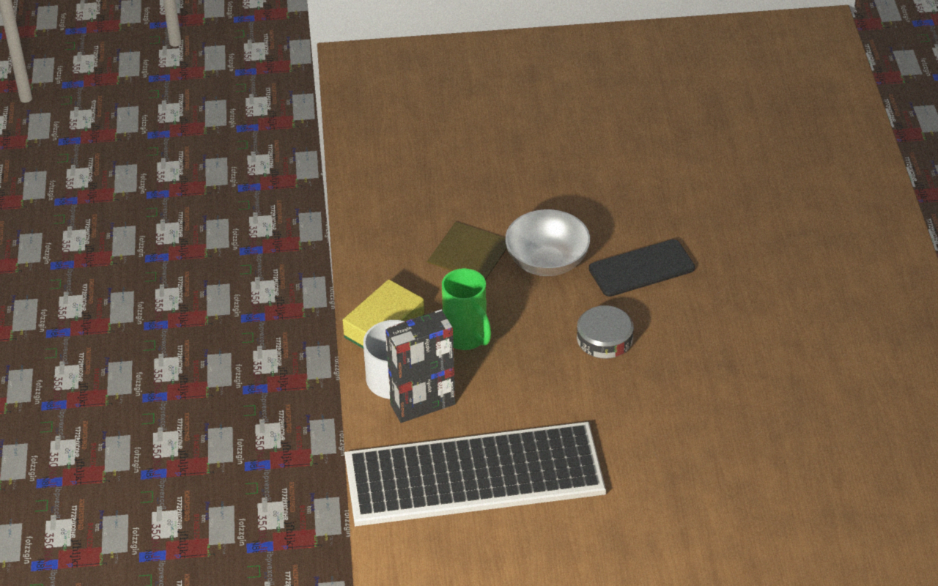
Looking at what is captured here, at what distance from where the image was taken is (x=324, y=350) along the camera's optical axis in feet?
14.290

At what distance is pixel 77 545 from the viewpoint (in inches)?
158.06

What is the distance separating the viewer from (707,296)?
332.3cm

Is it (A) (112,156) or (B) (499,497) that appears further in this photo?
(A) (112,156)

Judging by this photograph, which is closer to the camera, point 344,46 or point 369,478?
point 369,478

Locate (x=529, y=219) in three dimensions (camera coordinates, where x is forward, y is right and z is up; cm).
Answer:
(339.8, 9.6, 11.7)

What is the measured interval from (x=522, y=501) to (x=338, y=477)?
113.8 cm

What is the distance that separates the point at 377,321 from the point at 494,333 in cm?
18.0

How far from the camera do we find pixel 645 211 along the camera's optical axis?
11.353ft

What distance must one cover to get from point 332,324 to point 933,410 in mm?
1587

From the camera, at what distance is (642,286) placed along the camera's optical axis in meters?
3.335

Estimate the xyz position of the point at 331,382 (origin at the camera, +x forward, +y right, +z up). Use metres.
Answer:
(4.293, -0.275, -0.180)

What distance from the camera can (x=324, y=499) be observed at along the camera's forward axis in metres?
4.082

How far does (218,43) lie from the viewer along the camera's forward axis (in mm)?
5061

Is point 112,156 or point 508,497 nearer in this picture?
point 508,497

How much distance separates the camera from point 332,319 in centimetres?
441.8

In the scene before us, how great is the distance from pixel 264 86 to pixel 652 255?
179.2 centimetres
